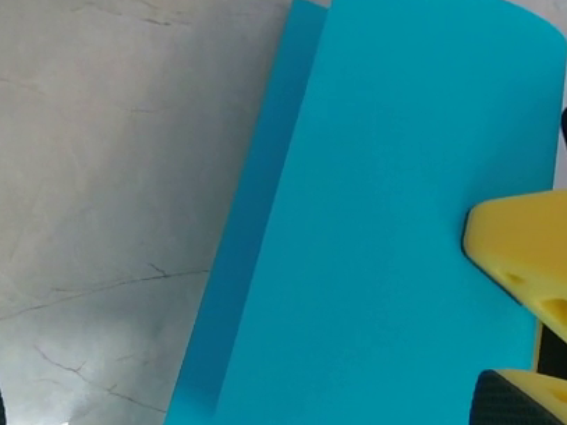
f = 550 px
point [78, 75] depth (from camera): 14.7 centimetres
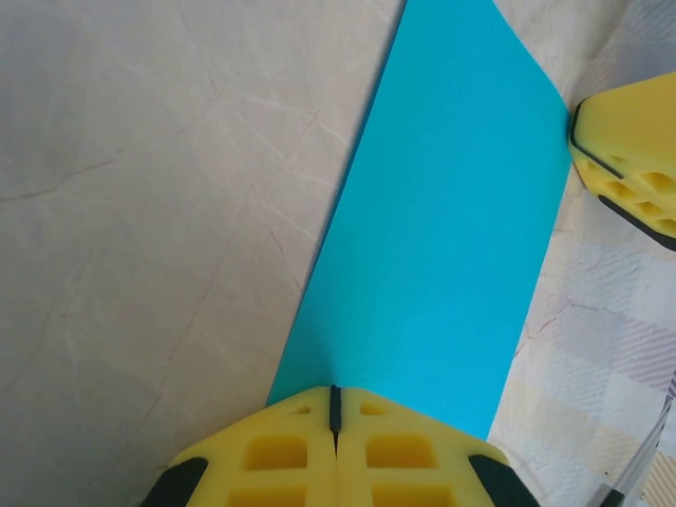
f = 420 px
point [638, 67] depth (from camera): 16.4 centimetres
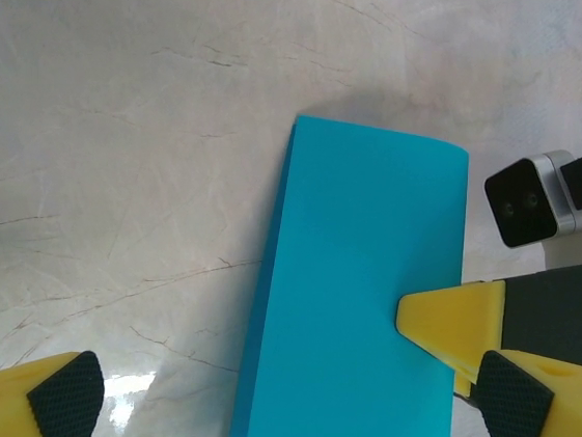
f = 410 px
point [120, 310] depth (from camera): 14.0 centimetres
